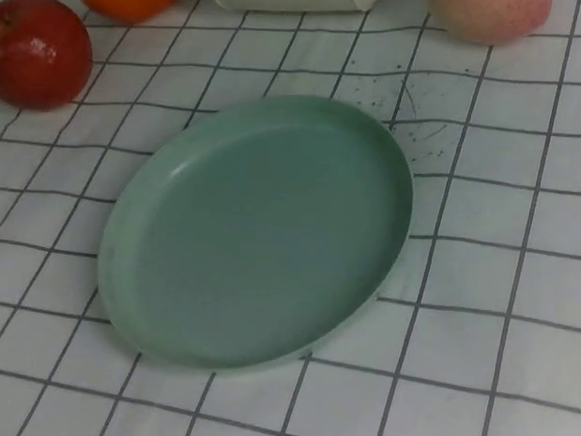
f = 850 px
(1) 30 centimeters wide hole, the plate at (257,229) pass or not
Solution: yes
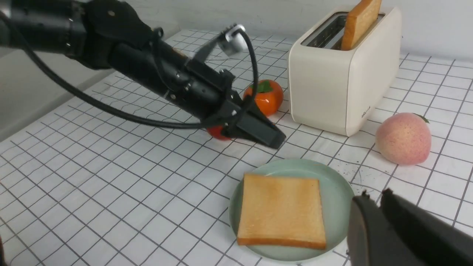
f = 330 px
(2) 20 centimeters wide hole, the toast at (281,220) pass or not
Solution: yes
